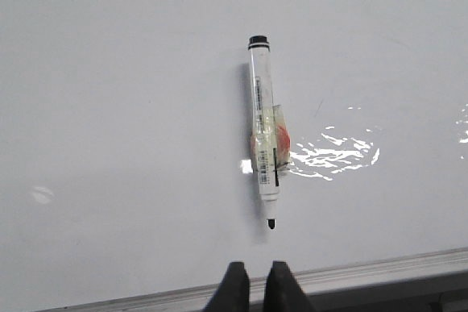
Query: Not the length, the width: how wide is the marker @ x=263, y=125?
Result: 15 mm
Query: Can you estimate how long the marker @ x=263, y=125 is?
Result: 136 mm
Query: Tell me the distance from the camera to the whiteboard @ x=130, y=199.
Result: 291 mm
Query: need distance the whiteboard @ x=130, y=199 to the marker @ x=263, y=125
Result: 111 mm
